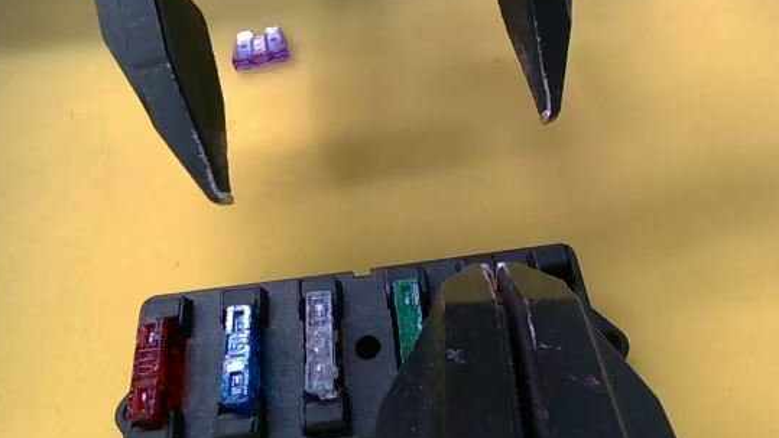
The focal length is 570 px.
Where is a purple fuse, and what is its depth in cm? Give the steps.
Location: (253, 51)
Opposite edges: (232, 52), (286, 42)
Span in pixels = √((286 - 232)² + (52 - 42)²) = 55 px
Actual span ≈ 1.7 cm
Distance = focal length · actual span / span in pixels = 570 · 1.7 / 55 = 17.6 cm
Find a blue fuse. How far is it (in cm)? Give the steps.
Location: (240, 333)
Opposite edges: (238, 412), (245, 305)
Span in pixels = √((245 - 238)² + (412 - 305)²) = 107 px
Actual span ≈ 2.0 cm
Distance = focal length · actual span / span in pixels = 570 · 2.0 / 107 = 10.7 cm
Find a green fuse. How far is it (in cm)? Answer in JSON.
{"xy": [405, 289], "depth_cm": 10.7}
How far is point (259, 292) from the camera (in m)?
0.11
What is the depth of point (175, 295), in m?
0.11
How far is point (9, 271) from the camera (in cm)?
14.6
